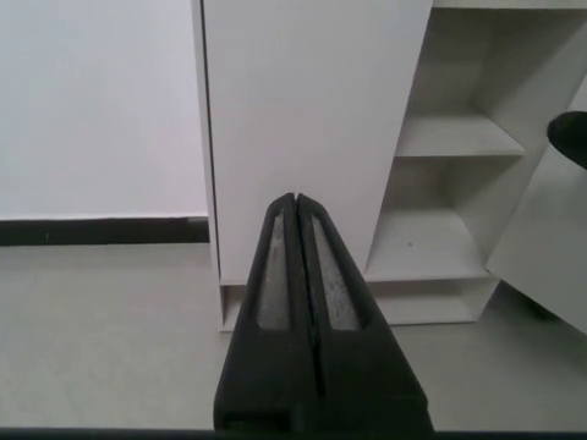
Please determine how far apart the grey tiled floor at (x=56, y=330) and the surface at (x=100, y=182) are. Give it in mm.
approximately 208 millimetres
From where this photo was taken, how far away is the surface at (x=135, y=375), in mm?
approximately 464 millimetres
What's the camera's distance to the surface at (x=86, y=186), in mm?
approximately 545 millimetres
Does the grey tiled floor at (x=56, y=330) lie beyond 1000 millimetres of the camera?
no
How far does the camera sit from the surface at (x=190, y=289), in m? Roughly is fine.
approximately 0.56 metres
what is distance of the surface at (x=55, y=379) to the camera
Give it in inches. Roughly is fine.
approximately 18 inches
